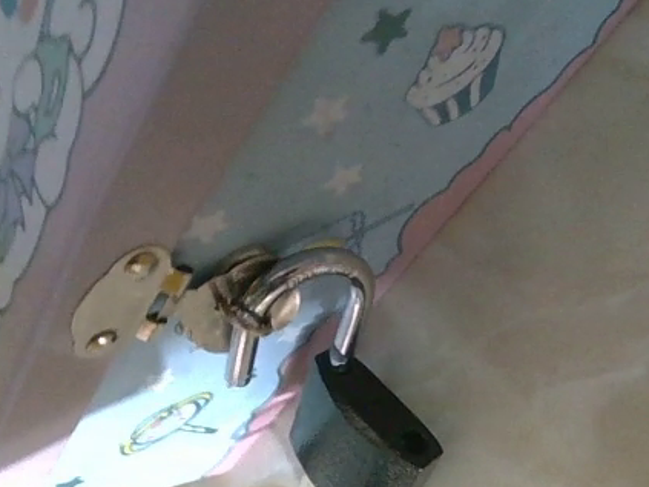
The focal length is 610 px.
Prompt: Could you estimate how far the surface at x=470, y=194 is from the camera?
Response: Its depth is about 12.2cm.

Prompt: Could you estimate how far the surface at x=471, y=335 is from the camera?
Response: Its depth is about 12.0cm.

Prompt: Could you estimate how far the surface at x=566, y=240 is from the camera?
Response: Its depth is about 10.8cm.

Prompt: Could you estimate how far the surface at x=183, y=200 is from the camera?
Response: Its depth is about 8.0cm.

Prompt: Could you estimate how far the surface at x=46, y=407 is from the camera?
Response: Its depth is about 9.8cm.

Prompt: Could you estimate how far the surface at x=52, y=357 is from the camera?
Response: Its depth is about 9.0cm.

